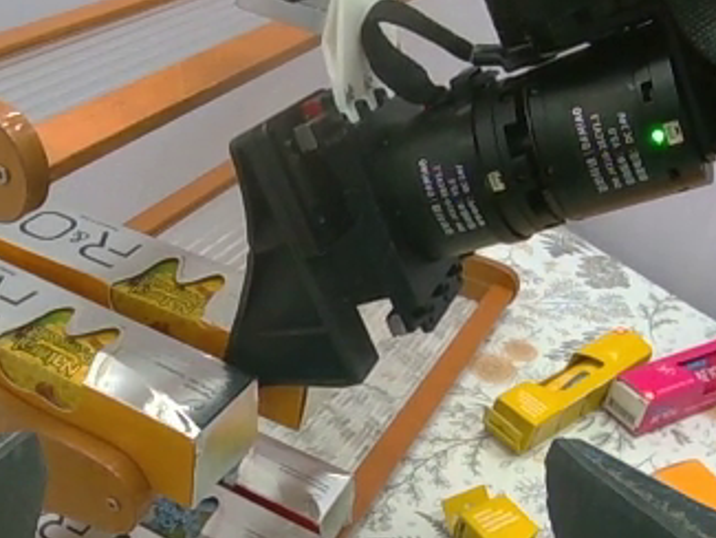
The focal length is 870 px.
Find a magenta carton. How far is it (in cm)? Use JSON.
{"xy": [657, 393], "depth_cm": 64.3}
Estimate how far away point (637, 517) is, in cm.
11.1
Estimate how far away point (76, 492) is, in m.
0.364
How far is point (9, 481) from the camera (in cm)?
13.4
